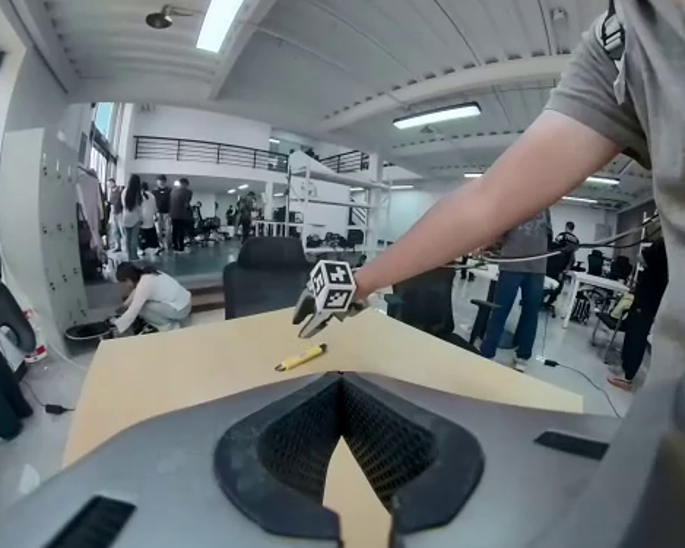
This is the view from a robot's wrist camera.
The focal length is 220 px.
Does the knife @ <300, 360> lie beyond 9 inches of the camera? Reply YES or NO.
YES
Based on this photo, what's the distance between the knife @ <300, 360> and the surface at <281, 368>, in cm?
5.9 centimeters
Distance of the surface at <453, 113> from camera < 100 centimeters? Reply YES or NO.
NO
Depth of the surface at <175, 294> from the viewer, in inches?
77.1 inches
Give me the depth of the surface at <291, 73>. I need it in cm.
210.7 centimeters
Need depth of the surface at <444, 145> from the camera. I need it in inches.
153.6 inches
